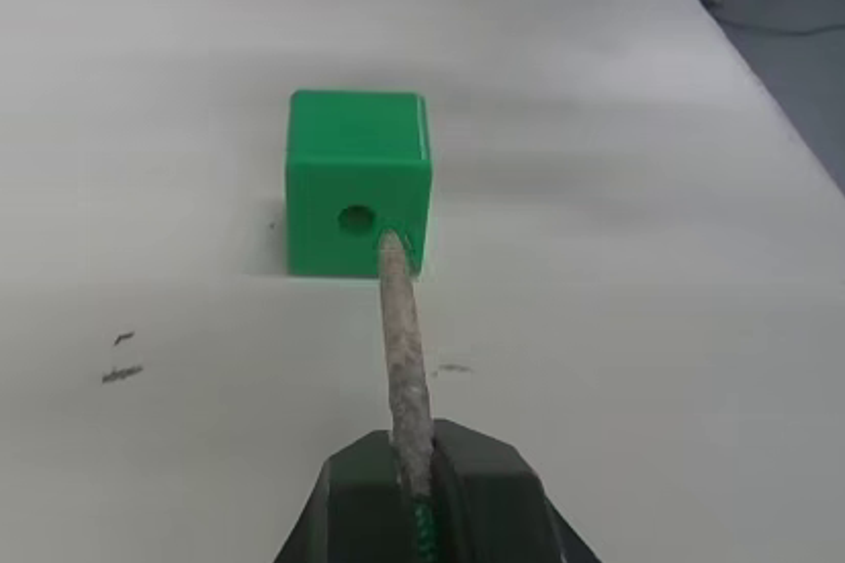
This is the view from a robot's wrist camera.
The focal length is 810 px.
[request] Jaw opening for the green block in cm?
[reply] I'd estimate 2.7 cm.
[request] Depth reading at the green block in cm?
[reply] I'd estimate 15.6 cm.
